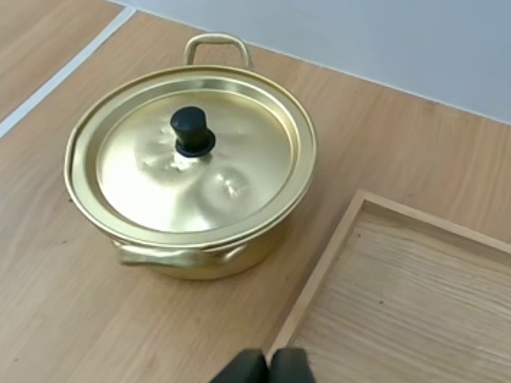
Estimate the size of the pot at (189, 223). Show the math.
Physical span ~ 16.6 cm
Opposite edges: (128, 84), (270, 252)
Apparent span = sqrt((270 - 128)**2 + (252 - 84)**2) = 220 px
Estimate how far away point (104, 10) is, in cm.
59.6
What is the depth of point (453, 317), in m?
0.39
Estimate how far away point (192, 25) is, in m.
0.58
